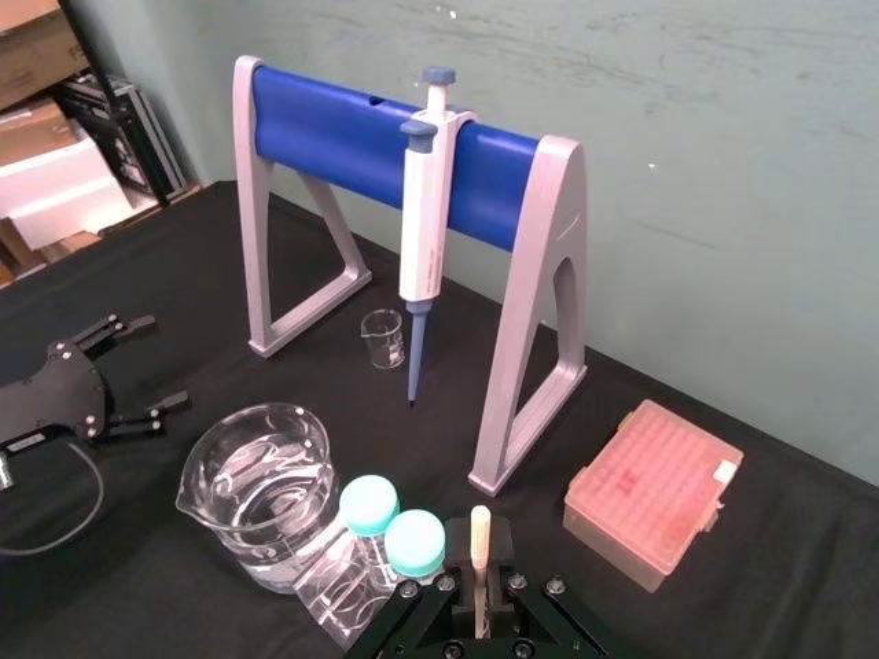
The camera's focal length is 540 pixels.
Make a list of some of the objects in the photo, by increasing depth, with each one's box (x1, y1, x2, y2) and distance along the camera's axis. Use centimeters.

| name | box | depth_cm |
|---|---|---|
| clear bottle with teal cap | [385, 509, 445, 585] | 29.9 |
| white and blue pipette | [400, 67, 475, 406] | 30.9 |
| clear bottle with teal cap | [339, 475, 400, 593] | 31.6 |
| blue and gray pipette stand | [233, 56, 586, 496] | 32.7 |
| pink plastic box | [563, 401, 743, 592] | 39.1 |
| small glass beaker | [176, 404, 343, 593] | 40.1 |
| small glass beaker | [361, 309, 405, 369] | 55.5 |
| cardboard box | [0, 99, 77, 166] | 140.4 |
| white box | [0, 121, 113, 217] | 140.8 |
| cardboard box | [0, 121, 133, 250] | 145.5 |
| white box | [10, 176, 132, 250] | 152.3 |
| cardboard box | [40, 232, 100, 264] | 158.0 |
| cardboard box | [0, 218, 45, 272] | 188.3 |

